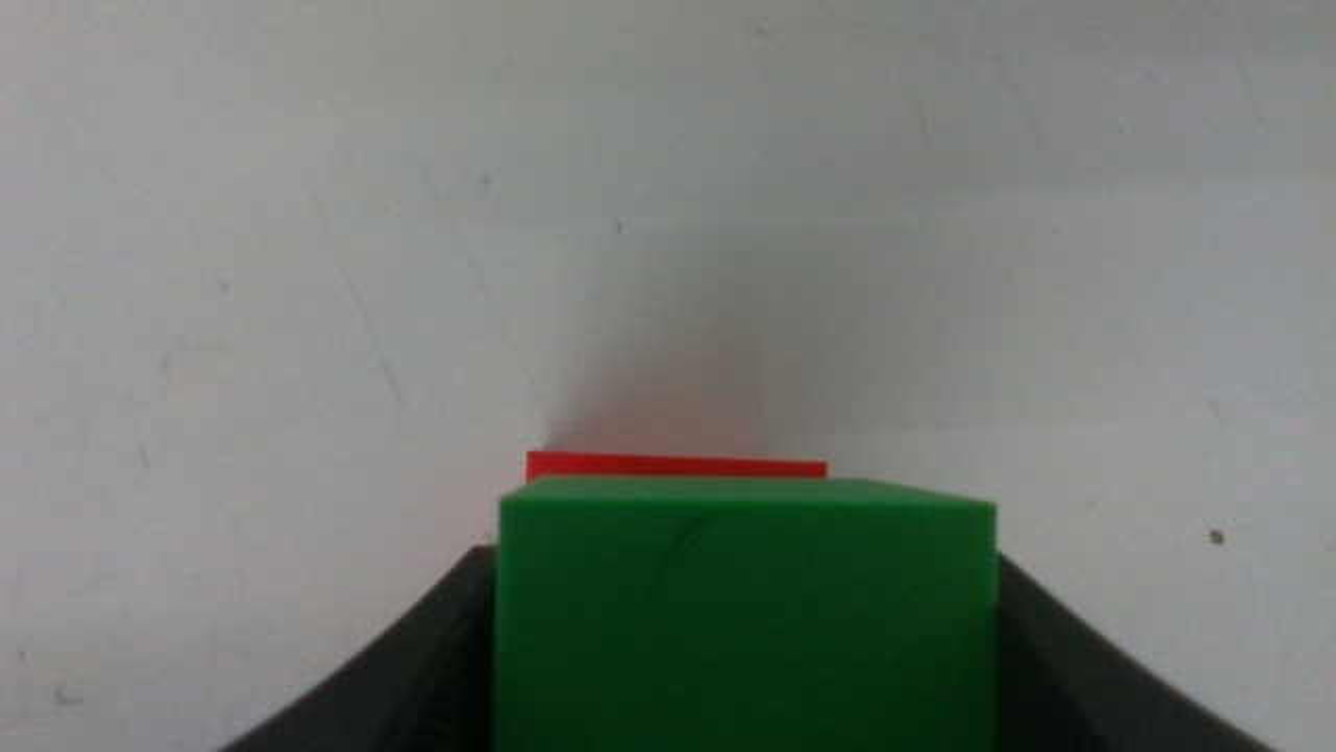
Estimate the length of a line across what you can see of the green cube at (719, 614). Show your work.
True span ≈ 5.2 cm
Edges: (497, 614), (992, 614)
Span in pixels = 992 - 497 = 495 px
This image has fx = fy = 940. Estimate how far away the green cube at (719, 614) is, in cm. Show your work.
Distance from the camera = focal length * true span / span in pixels = 940 * 5.2 / 495 = 9.9 cm
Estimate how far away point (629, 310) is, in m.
0.207
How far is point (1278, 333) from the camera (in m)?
0.222
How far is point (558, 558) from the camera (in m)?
0.100
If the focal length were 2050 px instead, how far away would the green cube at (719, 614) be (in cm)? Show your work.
Distance from the camera = focal length * true span / span in pixels = 2050 * 5.2 / 495 = 21.5 cm
